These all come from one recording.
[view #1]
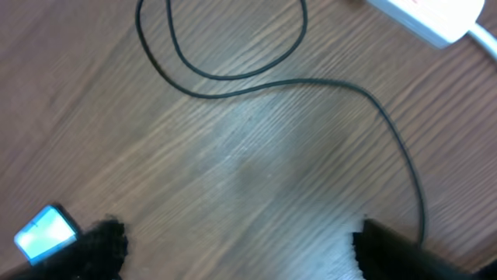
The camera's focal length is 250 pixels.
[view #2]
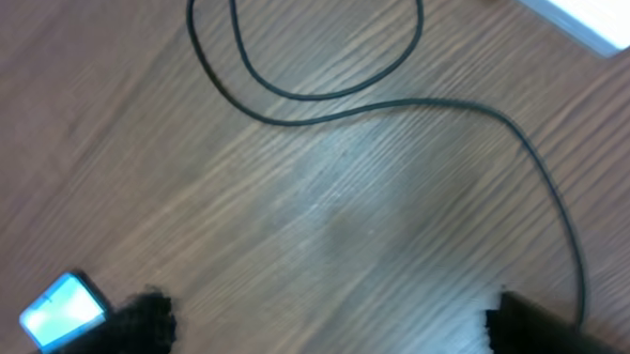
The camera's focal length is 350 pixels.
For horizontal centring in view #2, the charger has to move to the left.
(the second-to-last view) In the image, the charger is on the right.
